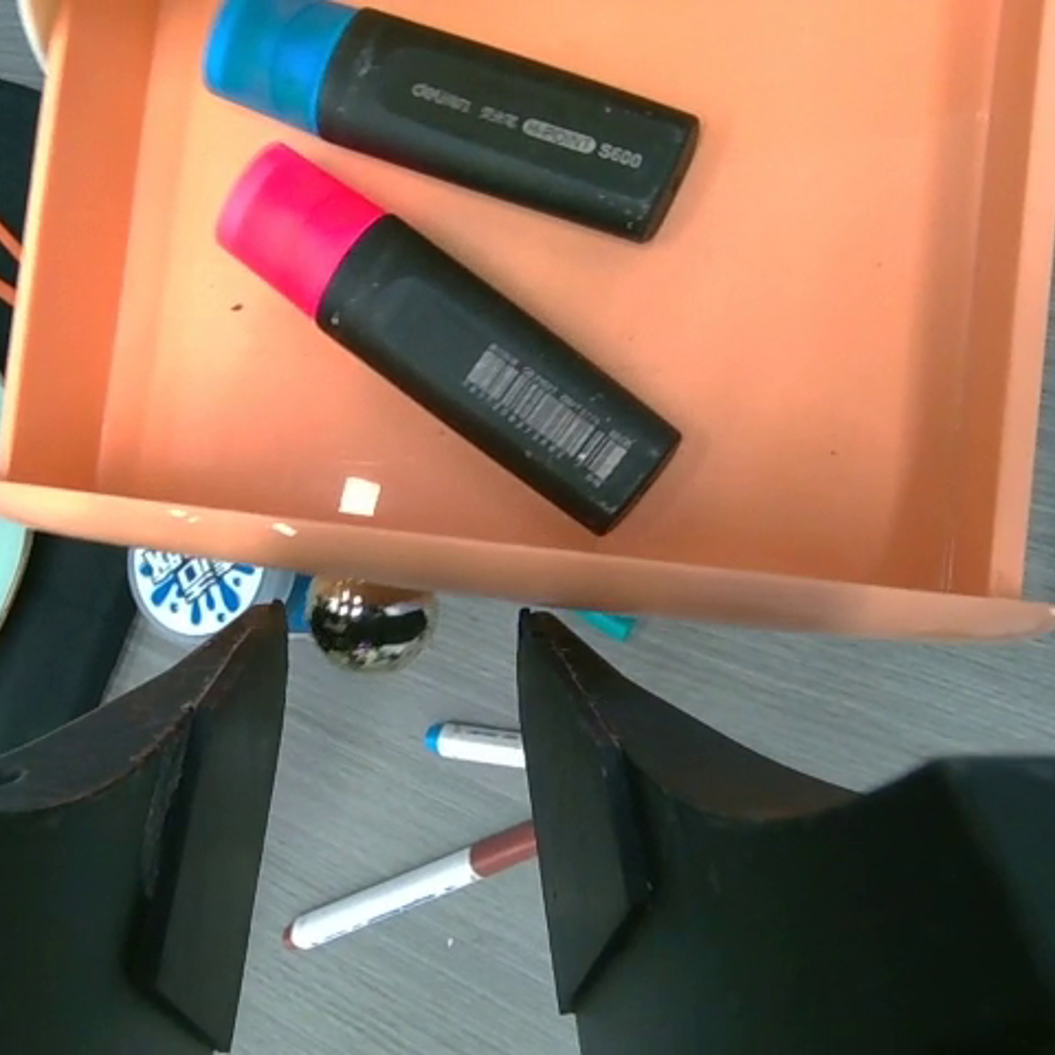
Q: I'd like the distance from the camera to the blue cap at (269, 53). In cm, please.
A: About 17.8 cm from the camera.
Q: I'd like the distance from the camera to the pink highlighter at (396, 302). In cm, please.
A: About 16.6 cm from the camera.
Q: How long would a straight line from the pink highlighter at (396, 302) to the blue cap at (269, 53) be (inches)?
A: 2.5 in
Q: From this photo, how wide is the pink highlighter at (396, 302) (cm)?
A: My estimate is 2.5 cm.
